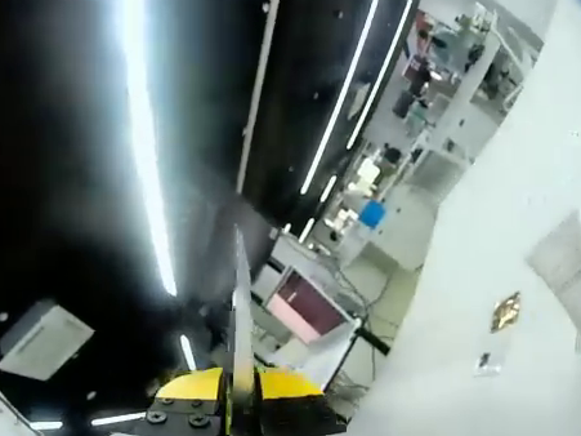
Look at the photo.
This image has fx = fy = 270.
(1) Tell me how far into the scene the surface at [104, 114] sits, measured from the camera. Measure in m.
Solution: The surface at [104, 114] sits about 1.762 metres away.
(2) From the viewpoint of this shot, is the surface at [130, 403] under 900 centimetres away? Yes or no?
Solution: Yes
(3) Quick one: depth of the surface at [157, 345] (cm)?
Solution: Roughly 383.4 centimetres from the viewpoint.
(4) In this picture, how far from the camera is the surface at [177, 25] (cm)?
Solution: 181.3 centimetres or so.
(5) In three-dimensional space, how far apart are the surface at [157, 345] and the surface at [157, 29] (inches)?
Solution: Approximately 176.7 inches.
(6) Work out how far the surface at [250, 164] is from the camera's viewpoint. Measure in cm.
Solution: The surface at [250, 164] sits about 390.8 centimetres away.
